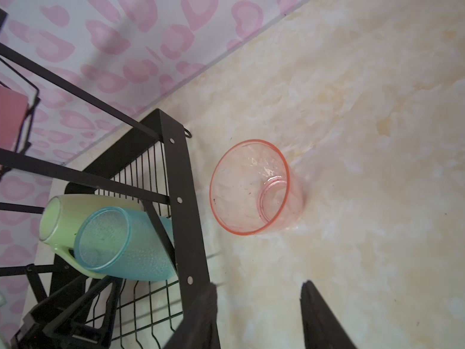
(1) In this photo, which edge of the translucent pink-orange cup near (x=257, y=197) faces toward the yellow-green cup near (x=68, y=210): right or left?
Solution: Left
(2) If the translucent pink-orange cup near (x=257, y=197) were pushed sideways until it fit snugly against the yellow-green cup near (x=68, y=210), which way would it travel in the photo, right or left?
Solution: Left
